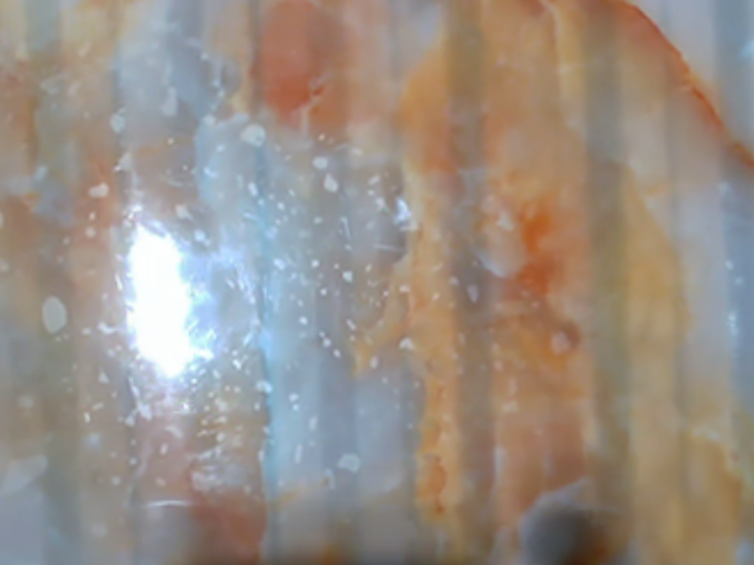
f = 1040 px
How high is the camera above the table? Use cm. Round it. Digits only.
34
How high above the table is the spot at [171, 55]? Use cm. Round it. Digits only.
0
